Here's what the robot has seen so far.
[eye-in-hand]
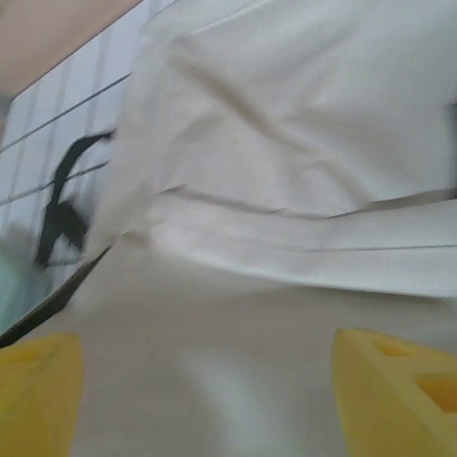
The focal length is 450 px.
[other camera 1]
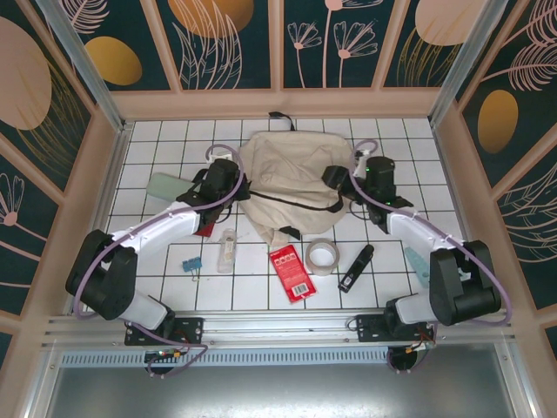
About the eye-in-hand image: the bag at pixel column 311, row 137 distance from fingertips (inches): 7.1
